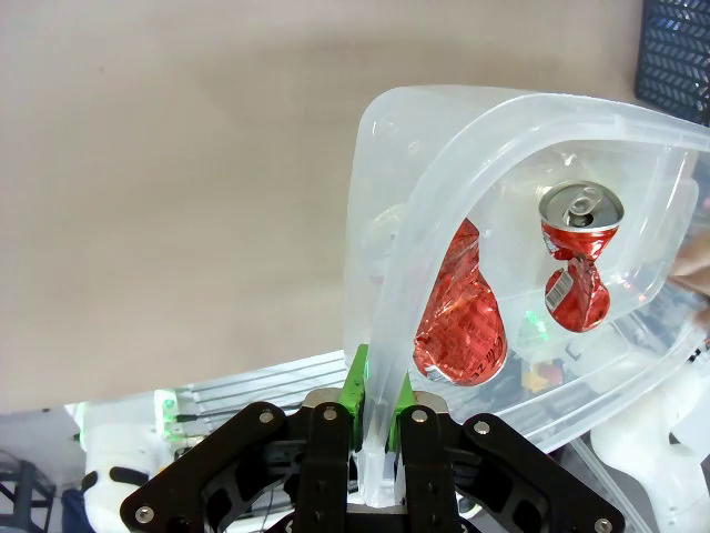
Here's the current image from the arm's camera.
[INFO] true distance the surface at (x=566, y=51) to the surface at (x=175, y=46) (metres): 0.38
[INFO] d(the surface at (x=128, y=315), the surface at (x=477, y=77)) (metres): 0.40
[INFO] the surface at (x=566, y=51) z distance from camera (metres): 0.34
[INFO] sensor-to-surface at (x=99, y=49) distance (metres): 0.22
[INFO] depth of the surface at (x=477, y=77) (metres): 0.33
[INFO] the surface at (x=175, y=46) vs the surface at (x=128, y=315) nearer: surface at (x=175, y=46)
[INFO] depth to the surface at (x=30, y=240) (metres): 0.27
